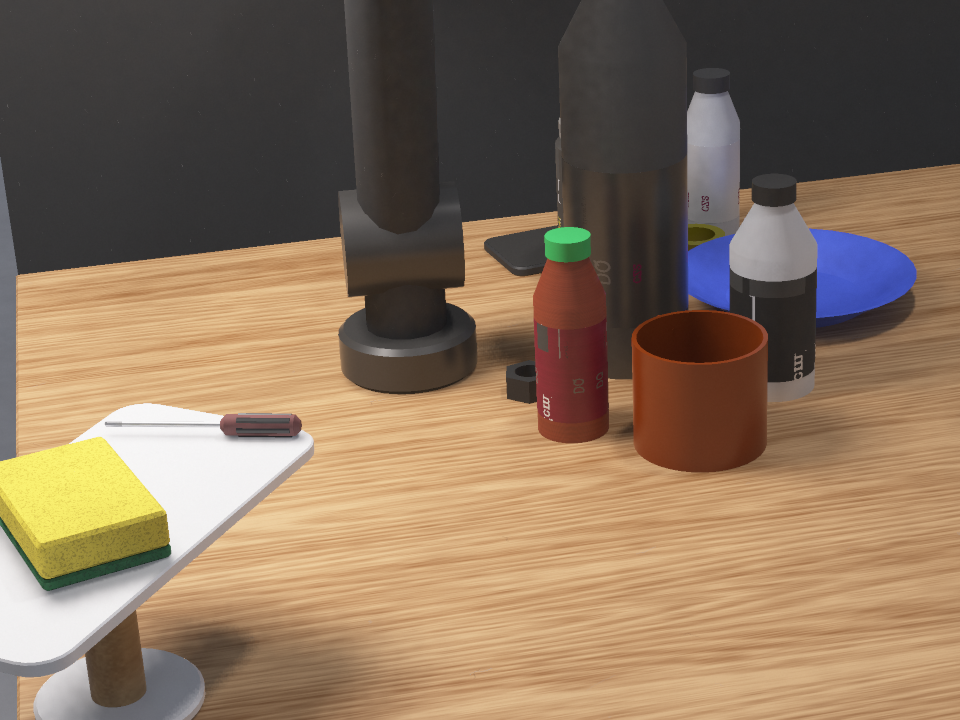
What is the distance between the camera and the spot at pixel (x=804, y=249)? In m, please. 1.38
What is the distance between the camera and the screwdriver at (x=234, y=424)? In m, please. 1.14
What is the distance between the camera and the nut at (x=521, y=382)? In m, please. 1.43
What is the distance between the camera and the bottle at (x=713, y=152)? In m, please. 1.67
What is the distance between the camera and the spot at pixel (x=583, y=341)? In m, please. 1.34
What is the distance between the camera and the spot at pixel (x=127, y=594)? In m, please. 0.99
How far does the spot at pixel (x=697, y=458) lie from the point of view of this shot? In m, please. 1.32
